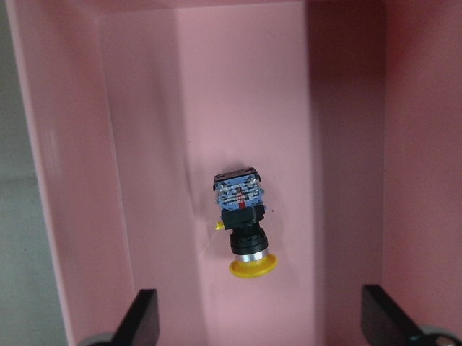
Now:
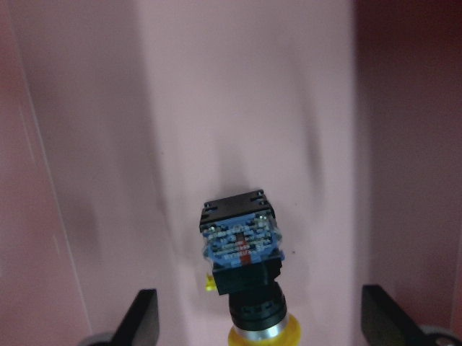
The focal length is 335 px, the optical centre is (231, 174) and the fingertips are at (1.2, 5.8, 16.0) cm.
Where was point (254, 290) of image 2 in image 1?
[247, 227]
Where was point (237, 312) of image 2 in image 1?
[236, 243]
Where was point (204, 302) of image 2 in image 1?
[212, 246]
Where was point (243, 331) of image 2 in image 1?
[239, 256]
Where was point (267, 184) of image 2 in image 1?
[256, 164]
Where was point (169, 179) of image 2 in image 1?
[193, 159]
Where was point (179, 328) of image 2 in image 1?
[194, 266]
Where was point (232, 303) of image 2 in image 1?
[233, 238]
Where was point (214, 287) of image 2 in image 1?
[221, 226]
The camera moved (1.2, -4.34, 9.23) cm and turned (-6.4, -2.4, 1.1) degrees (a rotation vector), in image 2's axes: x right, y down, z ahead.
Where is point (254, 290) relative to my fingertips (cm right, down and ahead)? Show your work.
In image 1: (247, 227)
Lens distortion: small
Without the rotation = (247, 227) rotated by (6.4, 2.4, -1.1) degrees = (262, 189)
Parallax in y = 189 − 290 = -101 px
Pixels from centre = 189 − 174 = 15 px
Depth = (focal length × move down − pixels from centre × move ahead) / parallax = (335 × (-4.34) − 15 × 9.23) / (-101) = (-1453.9 − 138.45) / (-101) = -1592.35 / (-101) = 15.8 cm
Right of the camera = (x − centre x) × depth / focal length = (254 − 231) × 15.8 / 335 = 1.1 cm
Down from the camera = (y − centre y) × depth / focal length = (290 − 174) × 15.8 / 335 = 5.5 cm
From the fingertips = (right, down, depth) − fingertips = (1.1, 5.5, 15.8) − (1.2, 5.8, 16.0) = (-0.1, -0.3, -0.2) cm
Would the fingertips close on that exact spot? yes
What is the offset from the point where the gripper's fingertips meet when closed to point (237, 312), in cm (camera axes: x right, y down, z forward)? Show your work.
In image 1: (236, 243)
Lens distortion: small
Without the rotation = (236, 243) rotated by (6.4, 2.4, -1.1) degrees = (251, 205)
Parallax in y = 205 − 312 = -107 px
Pixels from centre = 205 − 174 = 31 px
Depth = (focal length × move down − pixels from centre × move ahead) / parallax = (335 × (-4.34) − 31 × 9.23) / (-107) = (-1453.9 − 286.13) / (-107) = -1740.03 / (-107) = 16.3 cm
Right of the camera = (x − centre x) × depth / focal length = (237 − 231) × 16.3 / 335 = 0.3 cm
Down from the camera = (y − centre y) × depth / focal length = (312 − 174) × 16.3 / 335 = 6.7 cm
From the fingertips = (right, down, depth) − fingertips = (0.3, 6.7, 16.3) − (1.2, 5.8, 16.0) = (-0.9, 0.9, 0.3) cm
Would the fingertips close on that exact spot? yes
